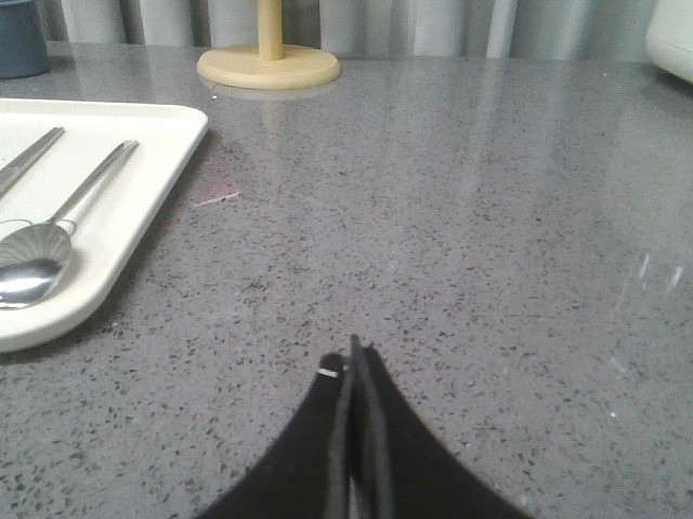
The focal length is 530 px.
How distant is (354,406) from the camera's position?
91 mm

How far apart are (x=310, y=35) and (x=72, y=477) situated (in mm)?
608

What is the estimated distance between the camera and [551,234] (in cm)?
29.4

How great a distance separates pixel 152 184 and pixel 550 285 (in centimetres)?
23.3

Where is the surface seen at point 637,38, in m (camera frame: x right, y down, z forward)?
(0.355, -0.252, 0.650)

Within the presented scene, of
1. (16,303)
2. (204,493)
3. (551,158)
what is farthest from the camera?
(551,158)

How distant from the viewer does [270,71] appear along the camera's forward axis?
0.520 m

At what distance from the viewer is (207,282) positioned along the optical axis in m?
0.245

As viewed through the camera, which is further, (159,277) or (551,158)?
(551,158)

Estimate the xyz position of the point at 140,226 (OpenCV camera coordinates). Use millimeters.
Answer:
(-97, -10, 257)

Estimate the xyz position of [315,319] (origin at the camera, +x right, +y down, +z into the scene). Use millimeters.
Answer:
(-12, 31, 226)

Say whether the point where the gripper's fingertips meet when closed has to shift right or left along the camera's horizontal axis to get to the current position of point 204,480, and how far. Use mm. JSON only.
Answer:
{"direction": "left", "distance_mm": 45}

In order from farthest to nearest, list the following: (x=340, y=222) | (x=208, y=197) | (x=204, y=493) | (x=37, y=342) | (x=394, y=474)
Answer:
(x=208, y=197), (x=340, y=222), (x=37, y=342), (x=204, y=493), (x=394, y=474)

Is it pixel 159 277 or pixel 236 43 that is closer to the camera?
pixel 159 277

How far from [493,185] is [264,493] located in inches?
12.05

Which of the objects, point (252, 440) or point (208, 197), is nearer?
point (252, 440)

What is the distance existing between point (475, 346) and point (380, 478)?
0.154m

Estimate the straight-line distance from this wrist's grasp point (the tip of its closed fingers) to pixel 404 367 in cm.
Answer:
9.1

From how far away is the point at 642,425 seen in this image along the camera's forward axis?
0.185 metres

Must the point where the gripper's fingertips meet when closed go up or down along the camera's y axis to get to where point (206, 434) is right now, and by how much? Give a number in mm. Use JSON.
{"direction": "down", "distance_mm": 29}

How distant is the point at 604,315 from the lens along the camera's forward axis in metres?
0.236

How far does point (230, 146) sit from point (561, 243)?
0.765 feet

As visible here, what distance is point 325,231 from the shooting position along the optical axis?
288mm

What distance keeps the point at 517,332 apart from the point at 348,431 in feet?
0.512

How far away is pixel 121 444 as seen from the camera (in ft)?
0.561

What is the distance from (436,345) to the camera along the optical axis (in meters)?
0.215

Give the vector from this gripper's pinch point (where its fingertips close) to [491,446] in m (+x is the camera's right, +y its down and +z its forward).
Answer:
(0.045, 0.033, 0.059)
